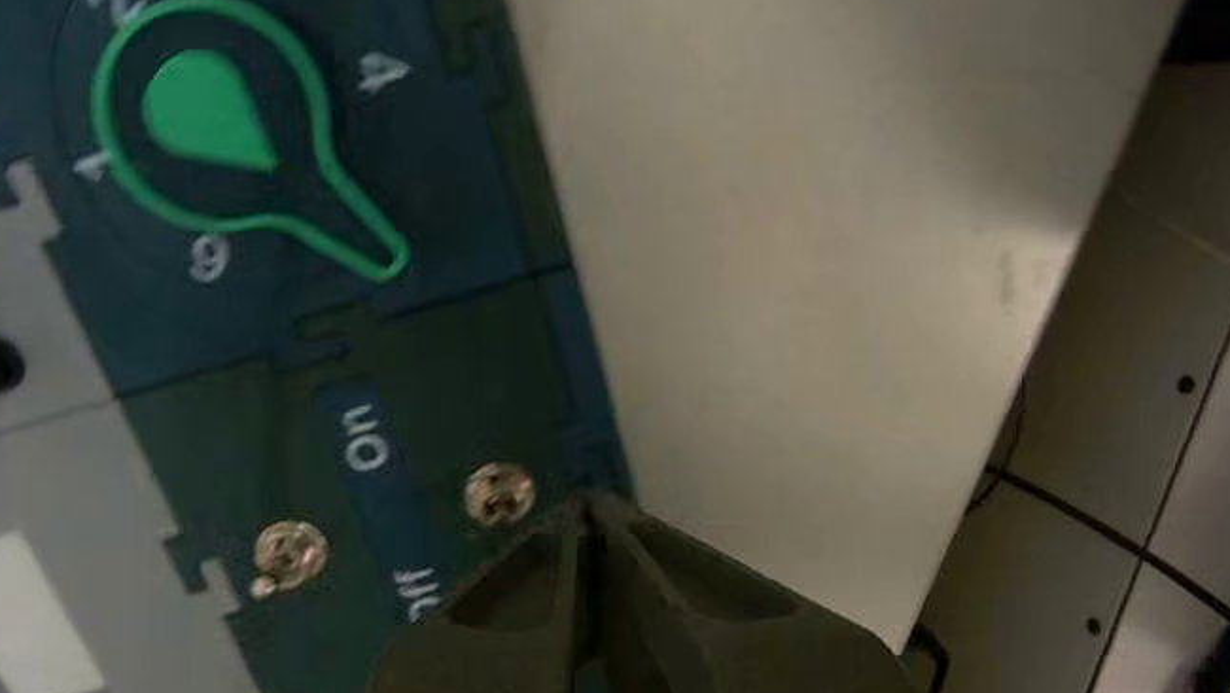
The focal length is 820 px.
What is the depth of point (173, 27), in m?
0.146
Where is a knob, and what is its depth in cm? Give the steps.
Position in the image: (212, 118)
Opposite edges: (140, 205), (331, 113)
Size in pixels = √((331 − 140)² + (205 − 113)²) = 212 px
True size ≈ 4.0 cm
Distance = focal length × true size ÷ size in pixels = 820 × 4.0 ÷ 212 = 15.5 cm
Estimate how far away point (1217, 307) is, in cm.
39.7
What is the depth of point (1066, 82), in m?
0.269
